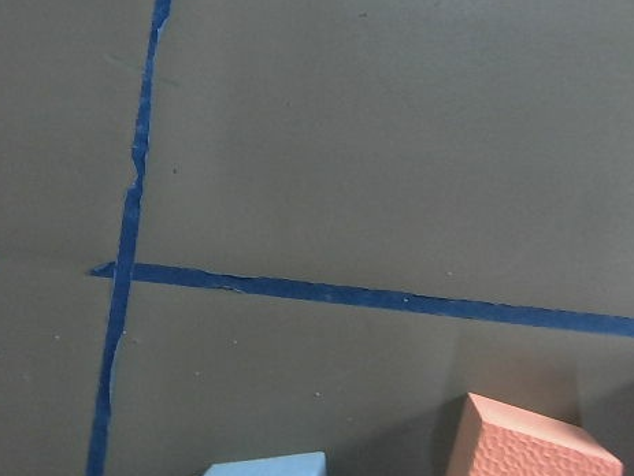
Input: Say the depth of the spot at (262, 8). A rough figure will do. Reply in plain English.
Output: The range from the camera to the spot at (262, 8) is 14 in.
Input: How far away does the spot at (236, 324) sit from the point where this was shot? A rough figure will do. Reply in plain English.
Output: Measured from the camera, the spot at (236, 324) is 14 in away.
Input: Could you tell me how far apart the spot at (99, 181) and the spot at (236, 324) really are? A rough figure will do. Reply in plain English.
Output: The distance of the spot at (99, 181) from the spot at (236, 324) is about 4 in.
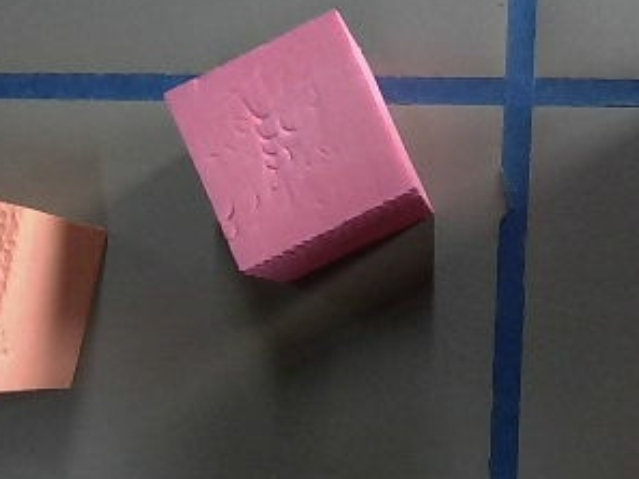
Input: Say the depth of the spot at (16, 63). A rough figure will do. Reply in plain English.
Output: The range from the camera to the spot at (16, 63) is 16 in.
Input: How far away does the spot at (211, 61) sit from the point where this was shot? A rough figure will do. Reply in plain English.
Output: Measured from the camera, the spot at (211, 61) is 15 in away.
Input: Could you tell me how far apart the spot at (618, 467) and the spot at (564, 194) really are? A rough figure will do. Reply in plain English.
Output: The distance of the spot at (618, 467) from the spot at (564, 194) is about 4 in.
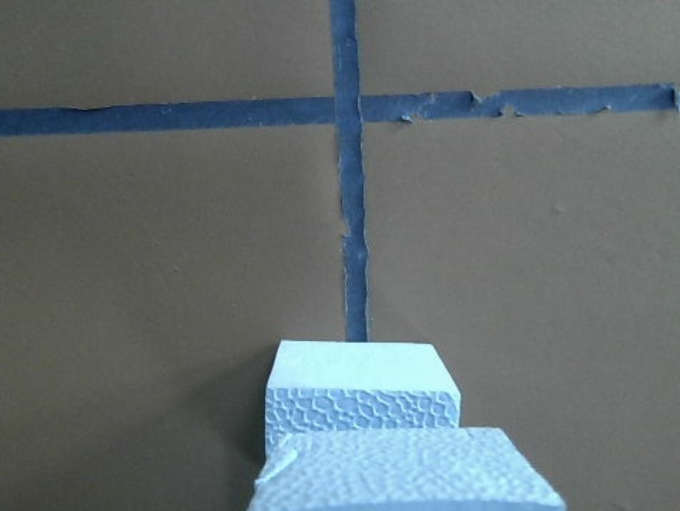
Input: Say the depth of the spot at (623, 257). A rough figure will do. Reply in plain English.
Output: The range from the camera to the spot at (623, 257) is 10 in.
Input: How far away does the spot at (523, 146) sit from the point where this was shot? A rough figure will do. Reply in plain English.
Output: Measured from the camera, the spot at (523, 146) is 10 in away.
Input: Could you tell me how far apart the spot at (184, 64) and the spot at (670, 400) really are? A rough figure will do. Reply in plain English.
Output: The distance of the spot at (184, 64) from the spot at (670, 400) is about 9 in.
